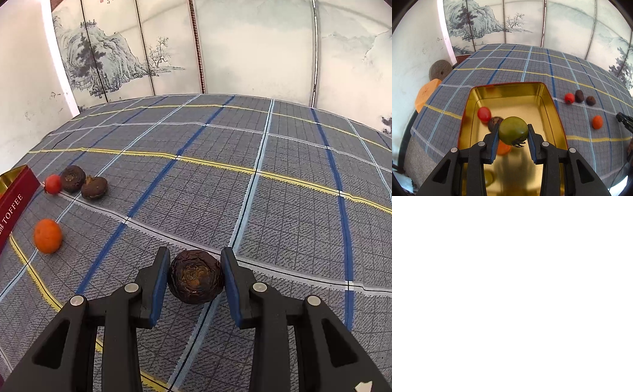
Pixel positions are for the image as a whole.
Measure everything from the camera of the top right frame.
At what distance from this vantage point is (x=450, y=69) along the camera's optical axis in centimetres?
125.3

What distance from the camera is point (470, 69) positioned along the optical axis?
1.157ft

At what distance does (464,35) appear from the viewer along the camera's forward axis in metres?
0.951

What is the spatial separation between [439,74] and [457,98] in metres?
1.355

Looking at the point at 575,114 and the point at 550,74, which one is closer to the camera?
the point at 575,114

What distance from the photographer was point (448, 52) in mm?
1171

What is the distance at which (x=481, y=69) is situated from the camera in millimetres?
345

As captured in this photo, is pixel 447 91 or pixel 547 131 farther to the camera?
pixel 447 91

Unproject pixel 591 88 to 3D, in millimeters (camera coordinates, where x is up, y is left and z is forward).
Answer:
(55, -321, 272)

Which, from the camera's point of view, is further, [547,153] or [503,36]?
[503,36]

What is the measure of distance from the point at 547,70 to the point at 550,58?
0.446 feet

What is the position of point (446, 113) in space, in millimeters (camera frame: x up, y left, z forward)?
(-32, 191, 216)

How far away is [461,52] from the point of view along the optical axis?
47.99 inches

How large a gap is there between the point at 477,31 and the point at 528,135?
1.367 m

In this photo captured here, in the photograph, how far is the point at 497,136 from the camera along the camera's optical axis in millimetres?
96

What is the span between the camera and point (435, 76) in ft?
3.319

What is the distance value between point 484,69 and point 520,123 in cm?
31.3
